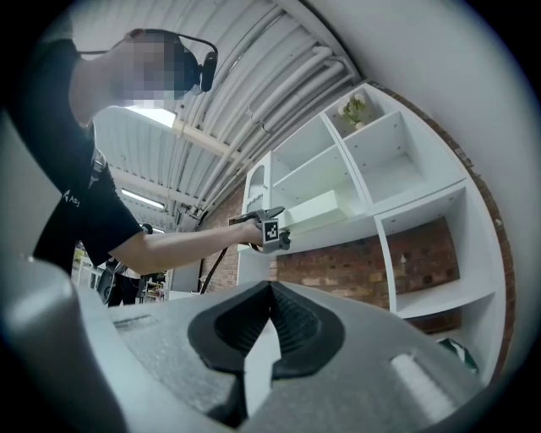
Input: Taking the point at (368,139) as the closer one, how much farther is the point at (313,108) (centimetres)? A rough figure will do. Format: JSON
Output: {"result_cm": 72}
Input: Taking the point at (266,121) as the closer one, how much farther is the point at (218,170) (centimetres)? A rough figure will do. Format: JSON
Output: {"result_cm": 60}
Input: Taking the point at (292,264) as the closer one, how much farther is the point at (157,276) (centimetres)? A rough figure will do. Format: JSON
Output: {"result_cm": 239}
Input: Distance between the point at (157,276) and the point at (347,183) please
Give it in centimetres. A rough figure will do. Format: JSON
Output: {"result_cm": 547}
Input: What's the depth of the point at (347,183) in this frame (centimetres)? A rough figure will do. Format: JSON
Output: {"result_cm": 64}
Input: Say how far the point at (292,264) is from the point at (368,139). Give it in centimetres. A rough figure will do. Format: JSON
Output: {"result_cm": 82}
